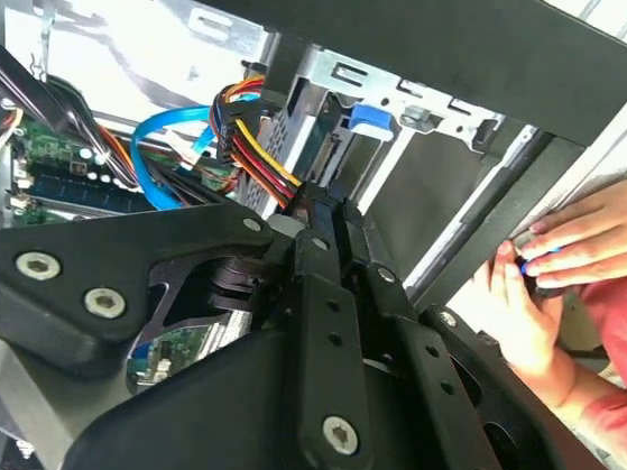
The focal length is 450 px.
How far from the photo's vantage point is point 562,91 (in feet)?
0.532

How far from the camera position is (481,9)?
0.138m

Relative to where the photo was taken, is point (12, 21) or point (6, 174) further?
point (6, 174)

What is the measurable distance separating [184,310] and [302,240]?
0.035 m

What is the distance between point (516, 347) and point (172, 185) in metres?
0.463

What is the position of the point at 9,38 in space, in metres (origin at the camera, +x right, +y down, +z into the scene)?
(-0.155, -0.100, 0.219)

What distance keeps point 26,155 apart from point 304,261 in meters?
0.290

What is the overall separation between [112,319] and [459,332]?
0.086m

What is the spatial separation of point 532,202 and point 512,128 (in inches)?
1.55

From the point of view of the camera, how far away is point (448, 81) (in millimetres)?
152

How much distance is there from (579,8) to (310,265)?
1.103ft

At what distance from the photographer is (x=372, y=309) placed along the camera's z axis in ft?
0.377

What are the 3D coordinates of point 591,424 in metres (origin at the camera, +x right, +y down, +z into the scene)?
(0.430, 0.293, 0.695)

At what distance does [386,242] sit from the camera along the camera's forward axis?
0.297 m

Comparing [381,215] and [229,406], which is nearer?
[229,406]

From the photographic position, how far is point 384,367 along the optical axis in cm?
9.6

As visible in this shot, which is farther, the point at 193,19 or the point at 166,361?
the point at 166,361

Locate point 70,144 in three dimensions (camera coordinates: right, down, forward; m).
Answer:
(-0.174, -0.065, 0.309)

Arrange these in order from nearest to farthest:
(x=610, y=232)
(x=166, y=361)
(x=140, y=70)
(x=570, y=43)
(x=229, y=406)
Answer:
1. (x=229, y=406)
2. (x=570, y=43)
3. (x=140, y=70)
4. (x=610, y=232)
5. (x=166, y=361)

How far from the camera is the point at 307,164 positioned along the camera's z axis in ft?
0.640

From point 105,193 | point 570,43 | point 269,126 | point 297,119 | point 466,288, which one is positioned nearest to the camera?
point 570,43

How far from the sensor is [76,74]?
0.296m

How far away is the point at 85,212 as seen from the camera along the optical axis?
327 mm
